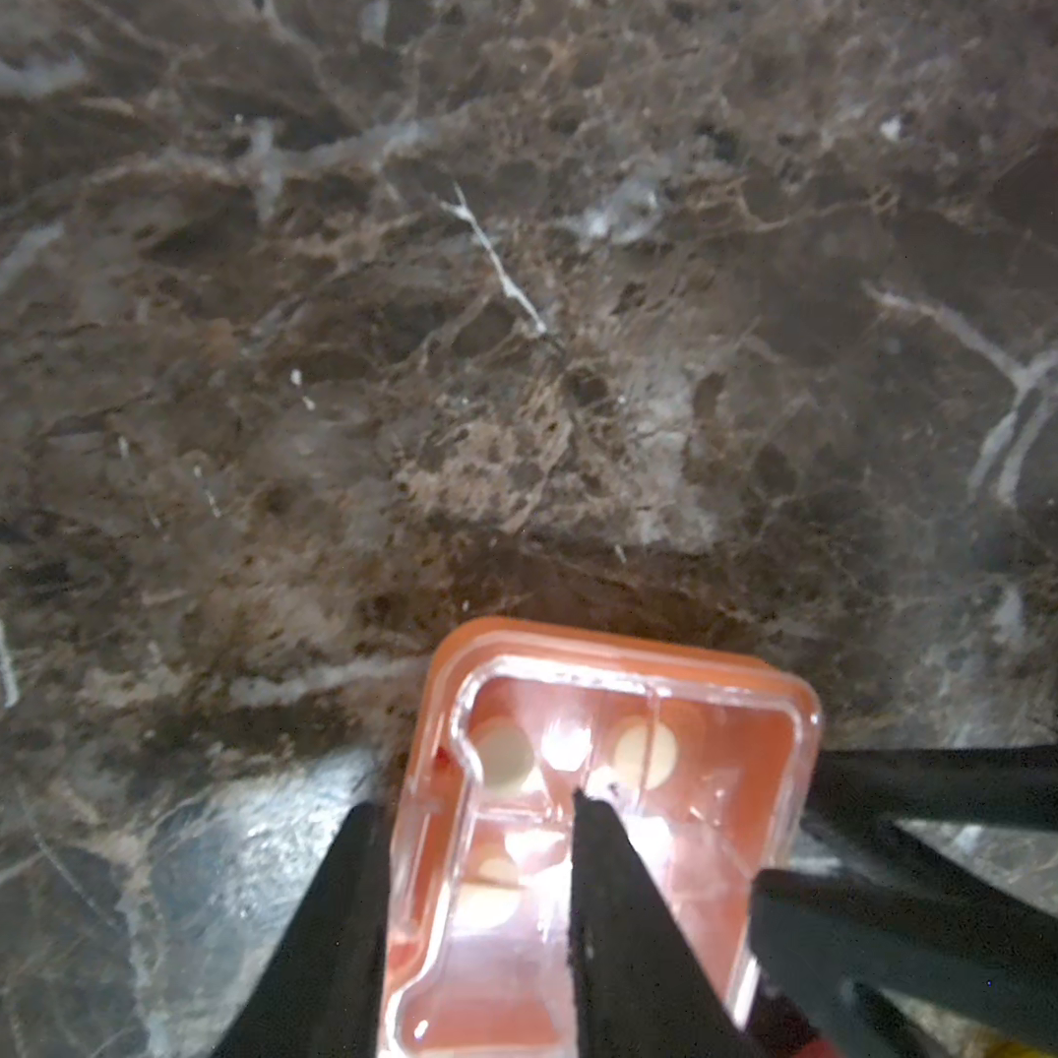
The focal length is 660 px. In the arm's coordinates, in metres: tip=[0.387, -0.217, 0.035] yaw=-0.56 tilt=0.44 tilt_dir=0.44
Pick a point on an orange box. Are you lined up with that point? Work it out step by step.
Orange box: pixel (678, 731)
Where the gripper would land: (468, 821)
Offset right in the image ~ 0.039 m
Offset up in the image ~ 0.006 m
Image right, in the arm's axes = (cos(yaw), sin(yaw)) = (cos(-0.56), sin(-0.56)) = (0.847, -0.531)
Image up, in the arm's axes = (-sin(yaw), cos(yaw)) = (0.531, 0.847)
Move = offset right * image right + offset up * image up = 0.039 * (0.847, -0.531) + 0.006 * (0.531, 0.847) = (0.036, -0.016) m
Target = tip + move = (0.387, -0.217) + (0.036, -0.016) = (0.423, -0.233) m
Length of the move = sqrt(0.036**2 + (-0.016)**2) = 0.039 m
Lined up (within 0.02 m)? 0.039 >= 0.02, so no
